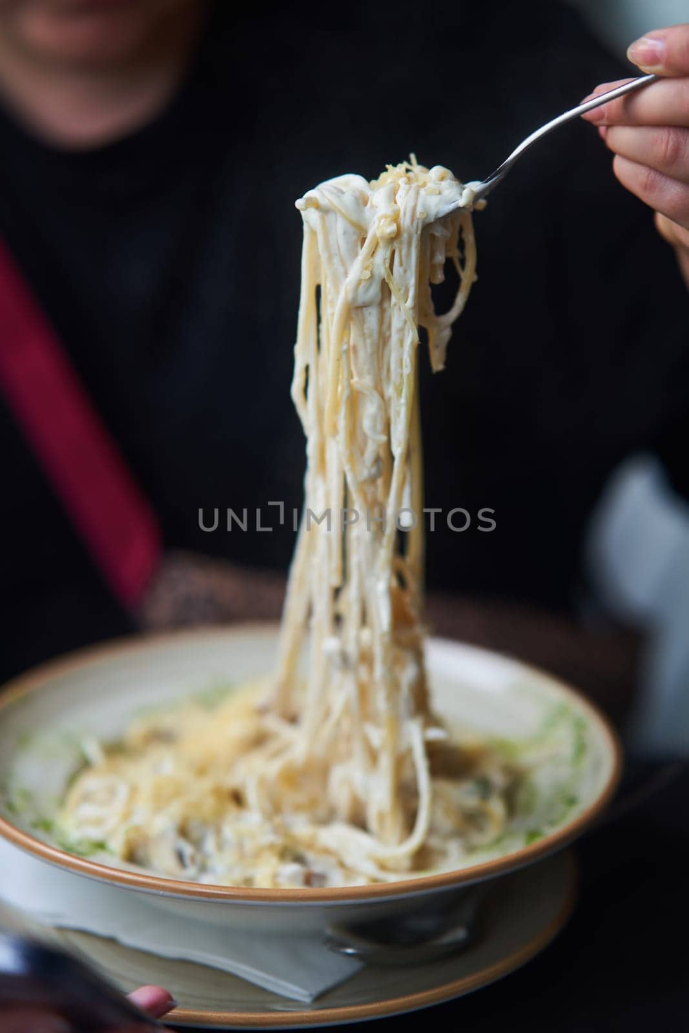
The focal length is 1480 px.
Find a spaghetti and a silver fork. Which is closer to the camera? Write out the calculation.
Spaghetti: pixel (342, 603), depth ≈ 66.0 cm
Silver fork: pixel (526, 144), depth ≈ 58.3 cm
Compare the depths: 58.3 < 66.0
Answer: silver fork
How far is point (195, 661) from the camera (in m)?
0.79
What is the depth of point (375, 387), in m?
0.62
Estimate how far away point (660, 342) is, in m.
0.99
